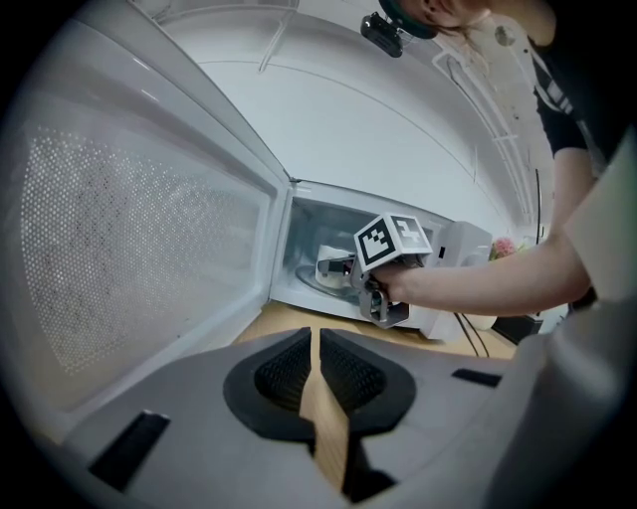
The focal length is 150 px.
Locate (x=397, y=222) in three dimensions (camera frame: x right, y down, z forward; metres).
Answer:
(0.109, -0.043, 0.187)

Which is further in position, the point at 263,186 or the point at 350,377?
the point at 263,186

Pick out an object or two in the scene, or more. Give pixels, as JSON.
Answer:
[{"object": "cup", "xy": [332, 279]}, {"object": "glass turntable", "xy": [311, 285]}, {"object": "open door", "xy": [138, 250]}]

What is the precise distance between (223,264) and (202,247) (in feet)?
0.129

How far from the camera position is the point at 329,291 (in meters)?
0.311

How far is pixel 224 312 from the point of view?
157 millimetres

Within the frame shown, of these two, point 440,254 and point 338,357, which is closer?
point 338,357

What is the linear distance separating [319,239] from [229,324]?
0.421m

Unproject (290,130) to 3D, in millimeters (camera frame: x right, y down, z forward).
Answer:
(-138, -635, 640)

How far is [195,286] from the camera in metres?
0.112

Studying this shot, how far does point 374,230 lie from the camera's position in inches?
7.91

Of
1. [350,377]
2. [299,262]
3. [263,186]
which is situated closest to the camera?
[350,377]

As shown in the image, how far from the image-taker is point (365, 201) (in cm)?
25.5

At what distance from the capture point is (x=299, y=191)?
0.263 m

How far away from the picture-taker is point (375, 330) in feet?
0.913

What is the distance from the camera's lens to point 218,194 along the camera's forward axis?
11.8cm

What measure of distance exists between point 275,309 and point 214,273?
0.178 metres

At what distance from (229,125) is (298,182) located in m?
0.179
